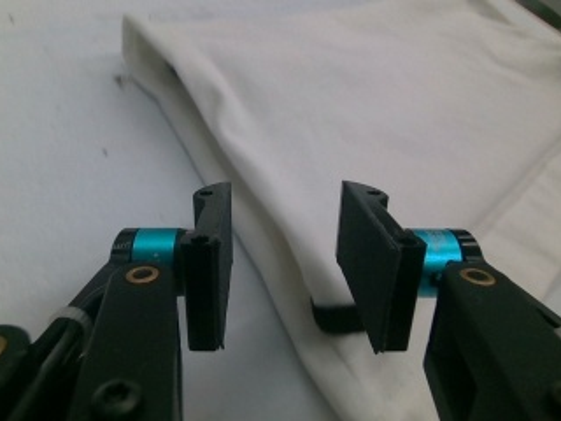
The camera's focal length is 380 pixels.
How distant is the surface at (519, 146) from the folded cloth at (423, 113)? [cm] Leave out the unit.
7.0
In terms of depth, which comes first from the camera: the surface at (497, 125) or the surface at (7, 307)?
surface at (7, 307)
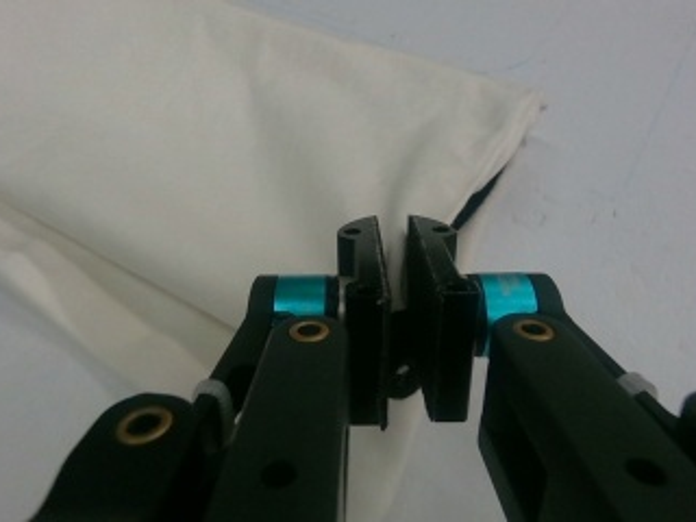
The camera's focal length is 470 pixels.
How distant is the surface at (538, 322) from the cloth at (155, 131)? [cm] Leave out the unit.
19.8
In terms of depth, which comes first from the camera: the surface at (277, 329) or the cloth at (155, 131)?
surface at (277, 329)
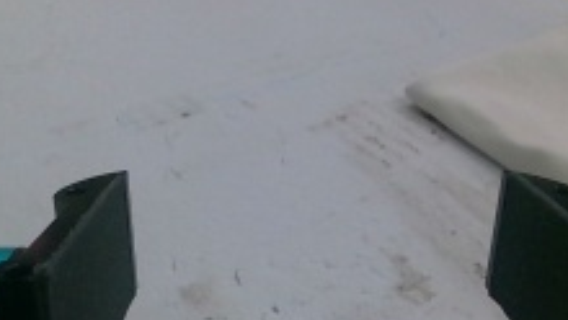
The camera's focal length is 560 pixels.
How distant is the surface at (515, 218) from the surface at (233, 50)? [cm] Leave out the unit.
23.0
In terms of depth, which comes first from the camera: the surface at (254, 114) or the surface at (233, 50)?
surface at (254, 114)
